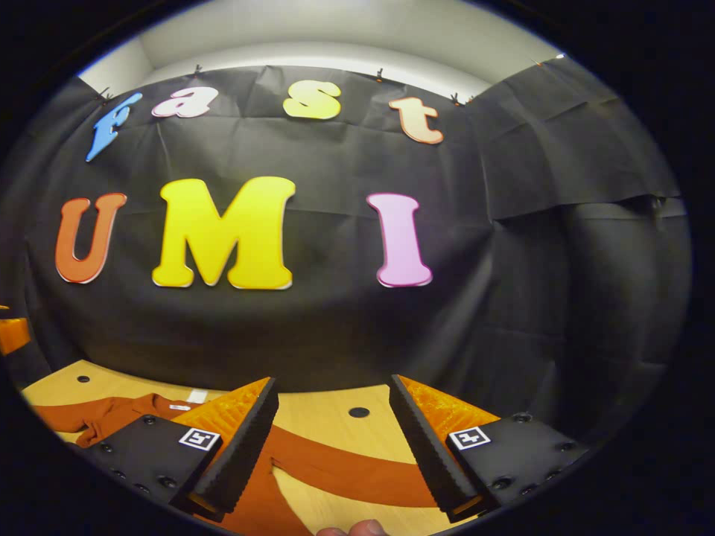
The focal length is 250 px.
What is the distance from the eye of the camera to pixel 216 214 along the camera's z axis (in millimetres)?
519

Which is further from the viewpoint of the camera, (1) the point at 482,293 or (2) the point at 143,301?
(1) the point at 482,293

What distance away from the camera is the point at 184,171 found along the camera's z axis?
49.4 cm

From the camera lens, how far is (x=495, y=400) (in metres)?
0.641

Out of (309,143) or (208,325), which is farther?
(309,143)

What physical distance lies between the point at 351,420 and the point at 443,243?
0.651m

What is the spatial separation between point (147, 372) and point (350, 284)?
70.6cm

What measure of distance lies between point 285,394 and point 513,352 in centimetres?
77.1

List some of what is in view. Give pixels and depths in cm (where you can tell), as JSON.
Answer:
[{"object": "table", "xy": [334, 413], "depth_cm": 49.9}, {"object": "collar", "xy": [144, 408]}]

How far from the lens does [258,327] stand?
1.763 feet

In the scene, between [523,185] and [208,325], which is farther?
[523,185]

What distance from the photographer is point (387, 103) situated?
2.583ft

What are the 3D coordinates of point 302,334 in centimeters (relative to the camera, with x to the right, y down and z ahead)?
(-14.0, 19.7, 58.3)

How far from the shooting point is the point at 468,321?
767 millimetres

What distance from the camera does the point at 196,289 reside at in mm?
482

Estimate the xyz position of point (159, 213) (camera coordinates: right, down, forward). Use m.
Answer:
(-0.523, -0.174, 0.457)

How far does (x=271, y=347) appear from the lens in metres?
0.557

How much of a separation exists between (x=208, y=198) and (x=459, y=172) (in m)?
0.881
